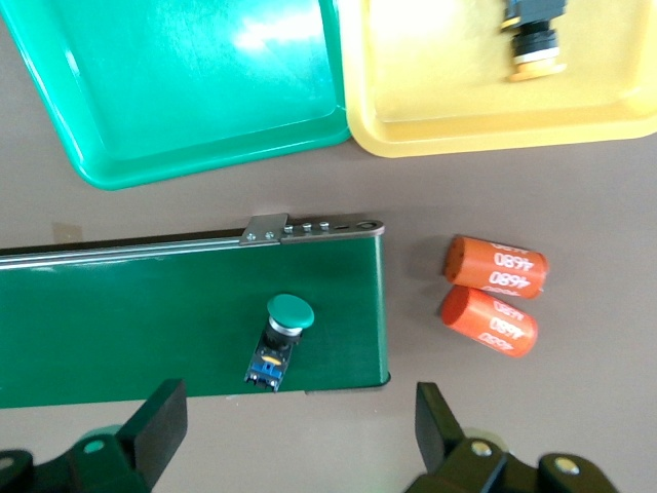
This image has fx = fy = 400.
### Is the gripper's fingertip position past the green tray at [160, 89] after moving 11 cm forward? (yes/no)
no

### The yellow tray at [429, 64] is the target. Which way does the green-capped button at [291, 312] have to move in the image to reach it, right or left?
right

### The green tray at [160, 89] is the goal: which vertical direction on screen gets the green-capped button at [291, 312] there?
up

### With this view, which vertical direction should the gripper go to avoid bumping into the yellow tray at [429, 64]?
down

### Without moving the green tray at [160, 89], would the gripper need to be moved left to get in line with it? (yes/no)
yes

